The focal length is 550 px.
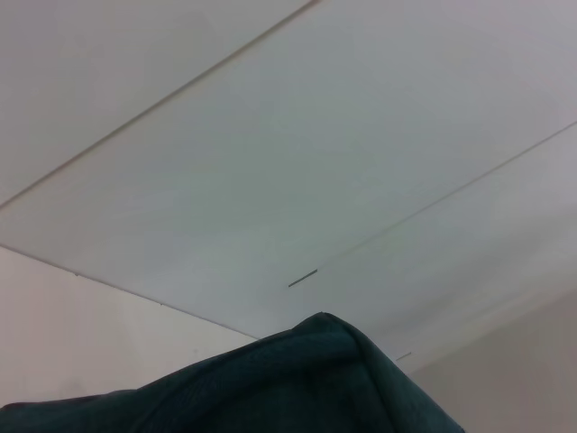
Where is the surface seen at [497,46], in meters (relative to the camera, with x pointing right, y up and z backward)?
(0.169, 0.137, -0.437)

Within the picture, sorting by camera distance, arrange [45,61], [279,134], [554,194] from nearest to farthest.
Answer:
1. [45,61]
2. [279,134]
3. [554,194]

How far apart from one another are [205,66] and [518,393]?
1.492m

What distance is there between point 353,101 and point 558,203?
1.786 ft

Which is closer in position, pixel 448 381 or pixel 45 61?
pixel 45 61

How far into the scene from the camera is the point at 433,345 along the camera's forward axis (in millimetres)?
1403

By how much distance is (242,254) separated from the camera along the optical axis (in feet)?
1.858

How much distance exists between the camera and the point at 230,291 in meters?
0.631

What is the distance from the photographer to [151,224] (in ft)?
1.493

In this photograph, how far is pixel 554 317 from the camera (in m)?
1.562

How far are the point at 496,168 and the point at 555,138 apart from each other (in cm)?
7.3

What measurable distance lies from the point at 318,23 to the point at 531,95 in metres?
0.281

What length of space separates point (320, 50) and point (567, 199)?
24.61 inches

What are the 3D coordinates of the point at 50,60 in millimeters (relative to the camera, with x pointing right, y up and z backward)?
(-123, 84, -294)

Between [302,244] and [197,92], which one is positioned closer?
[197,92]

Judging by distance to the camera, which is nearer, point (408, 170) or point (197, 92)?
point (197, 92)

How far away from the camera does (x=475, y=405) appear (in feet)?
5.101

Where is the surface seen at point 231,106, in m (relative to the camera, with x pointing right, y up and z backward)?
(-0.035, 0.077, -0.375)

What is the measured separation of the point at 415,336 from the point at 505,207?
1.767 ft

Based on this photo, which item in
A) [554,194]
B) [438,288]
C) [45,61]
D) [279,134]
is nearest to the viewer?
[45,61]

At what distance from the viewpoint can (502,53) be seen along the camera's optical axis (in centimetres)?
44.8

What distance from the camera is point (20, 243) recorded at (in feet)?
1.344

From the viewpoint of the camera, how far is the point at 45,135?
1.097 ft
